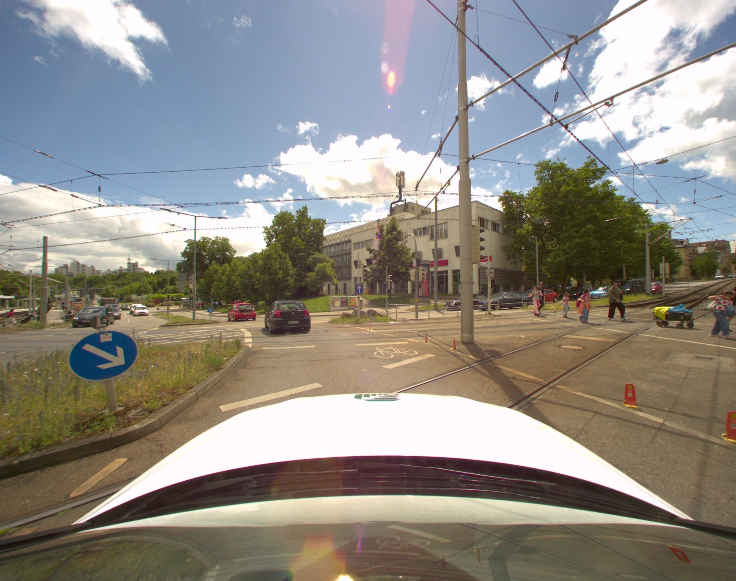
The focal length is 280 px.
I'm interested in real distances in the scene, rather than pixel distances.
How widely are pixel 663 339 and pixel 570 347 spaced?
3.06 metres

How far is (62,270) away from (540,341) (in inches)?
2041

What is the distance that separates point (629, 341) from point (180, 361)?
37.8ft

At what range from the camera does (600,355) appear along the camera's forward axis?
6.33 metres

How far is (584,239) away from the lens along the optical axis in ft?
100

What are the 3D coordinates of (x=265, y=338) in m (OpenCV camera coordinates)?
(-4.38, 1.99, 11.24)

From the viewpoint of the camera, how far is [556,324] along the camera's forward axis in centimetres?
1145

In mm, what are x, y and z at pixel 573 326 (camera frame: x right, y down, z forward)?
(7820, 1448, 10753)

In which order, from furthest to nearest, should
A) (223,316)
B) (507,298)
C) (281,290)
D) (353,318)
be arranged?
(223,316), (281,290), (507,298), (353,318)

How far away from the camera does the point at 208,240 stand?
7301 cm

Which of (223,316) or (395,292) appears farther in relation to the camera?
(395,292)

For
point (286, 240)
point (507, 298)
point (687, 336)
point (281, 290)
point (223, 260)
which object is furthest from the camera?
point (223, 260)

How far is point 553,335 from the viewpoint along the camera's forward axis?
901 centimetres

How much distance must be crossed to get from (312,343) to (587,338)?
8.52m

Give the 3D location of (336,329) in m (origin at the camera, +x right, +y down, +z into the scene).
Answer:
(-1.74, 1.90, 13.00)

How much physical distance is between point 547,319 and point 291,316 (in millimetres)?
11900

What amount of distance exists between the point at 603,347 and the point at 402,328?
691 cm

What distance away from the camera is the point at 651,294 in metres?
25.9

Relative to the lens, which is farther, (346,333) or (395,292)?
(395,292)

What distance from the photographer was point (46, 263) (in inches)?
857

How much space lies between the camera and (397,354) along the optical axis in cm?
704

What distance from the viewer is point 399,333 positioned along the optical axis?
430 inches

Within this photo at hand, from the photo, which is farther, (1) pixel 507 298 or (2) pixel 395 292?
(2) pixel 395 292
